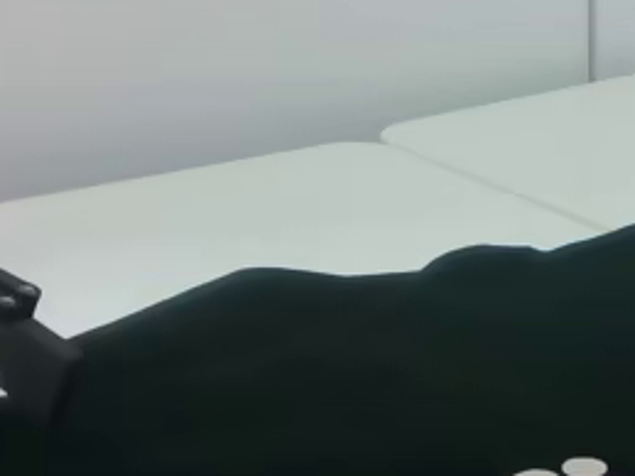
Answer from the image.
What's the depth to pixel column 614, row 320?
Approximately 22.3 in
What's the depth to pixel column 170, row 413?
Approximately 20.1 in
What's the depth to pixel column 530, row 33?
Approximately 37.3 in
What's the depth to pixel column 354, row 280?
Approximately 24.6 in
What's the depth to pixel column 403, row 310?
Approximately 23.0 in
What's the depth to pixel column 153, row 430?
Approximately 19.7 in
